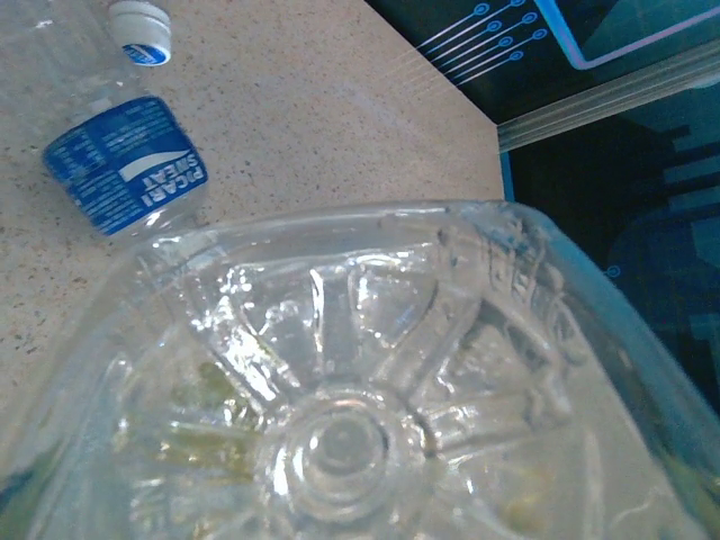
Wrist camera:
- 10cm — is the point at x=38, y=311 closer than that to the camera?
- No
- Say the depth of the point at x=568, y=176.
- ~71.9cm
- How long would a straight line from the point at x=38, y=311 to the point at x=311, y=154 be?
- ~23.4cm
- Tell me the distance between the camera and the point at x=75, y=360.
- ~21.7cm
- Can you tell me which is farther away, the point at x=476, y=83 or the point at x=311, y=154?
- The point at x=476, y=83
- depth from camera for the point at x=20, y=342
- ~20.0cm
